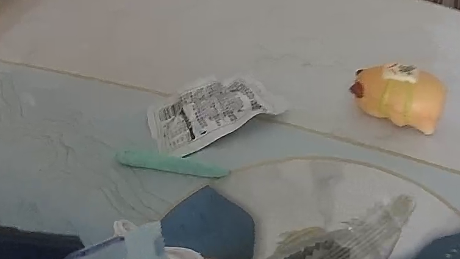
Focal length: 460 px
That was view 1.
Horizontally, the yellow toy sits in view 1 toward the right.
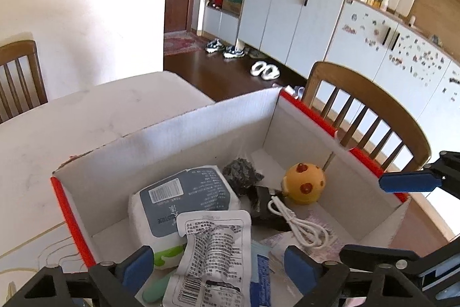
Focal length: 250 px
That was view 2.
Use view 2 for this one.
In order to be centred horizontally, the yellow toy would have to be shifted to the left.
